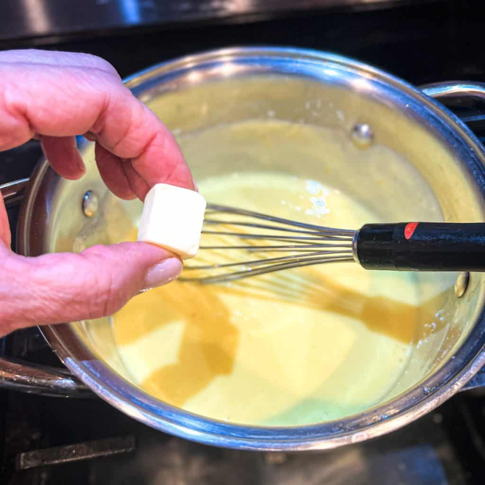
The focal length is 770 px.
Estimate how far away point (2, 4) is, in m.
0.406
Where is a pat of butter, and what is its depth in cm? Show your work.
Position in the image: (173, 219)
Edge pixels: (159, 183), (187, 258)
Apparent span = √((187 - 159)² + (258 - 183)²) = 80 px
Real span ≈ 3.1 cm
Depth = focal length · real span / apparent span = 770 · 3.1 / 80 = 29.8 cm
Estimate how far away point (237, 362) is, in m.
0.356
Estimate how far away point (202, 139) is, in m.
0.388
